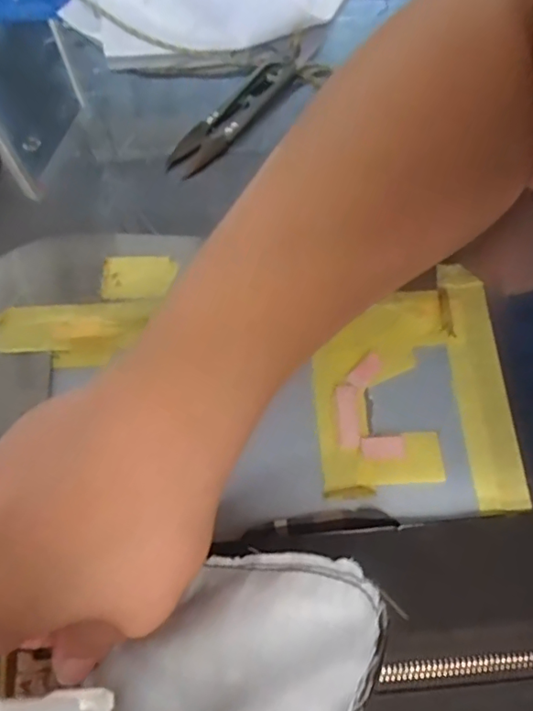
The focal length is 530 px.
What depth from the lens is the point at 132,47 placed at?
32.9 centimetres

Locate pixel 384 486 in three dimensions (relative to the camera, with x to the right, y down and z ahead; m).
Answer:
(0.056, 0.063, 0.251)

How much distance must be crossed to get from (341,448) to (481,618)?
94mm

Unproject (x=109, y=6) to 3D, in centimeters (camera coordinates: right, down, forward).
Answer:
(-9.7, -21.5, 32.6)

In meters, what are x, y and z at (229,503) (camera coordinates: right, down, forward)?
(-0.017, 0.069, 0.245)

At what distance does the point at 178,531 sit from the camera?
0.566 ft

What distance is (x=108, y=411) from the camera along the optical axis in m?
0.174

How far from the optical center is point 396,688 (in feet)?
0.724

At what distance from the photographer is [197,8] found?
33.3 cm

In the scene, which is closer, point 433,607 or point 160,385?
point 160,385

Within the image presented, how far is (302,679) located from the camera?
0.506 feet

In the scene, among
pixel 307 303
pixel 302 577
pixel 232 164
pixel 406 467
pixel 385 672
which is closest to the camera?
pixel 302 577

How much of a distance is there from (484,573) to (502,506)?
3.2cm

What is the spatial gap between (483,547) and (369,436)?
2.75 inches

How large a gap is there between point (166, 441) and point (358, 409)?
12.0cm

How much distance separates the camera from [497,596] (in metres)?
0.235

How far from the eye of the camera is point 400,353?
275mm

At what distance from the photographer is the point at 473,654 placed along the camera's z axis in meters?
0.227

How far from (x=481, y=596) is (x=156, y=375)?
17.6 cm

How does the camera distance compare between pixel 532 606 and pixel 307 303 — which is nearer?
pixel 307 303

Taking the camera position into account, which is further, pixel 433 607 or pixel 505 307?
pixel 505 307

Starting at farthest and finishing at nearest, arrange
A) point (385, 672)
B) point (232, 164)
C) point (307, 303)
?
point (232, 164), point (385, 672), point (307, 303)

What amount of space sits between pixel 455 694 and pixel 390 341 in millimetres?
160
